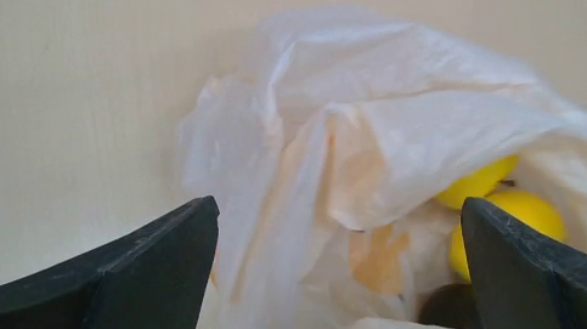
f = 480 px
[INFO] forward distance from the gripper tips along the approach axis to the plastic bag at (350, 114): 0.108m.
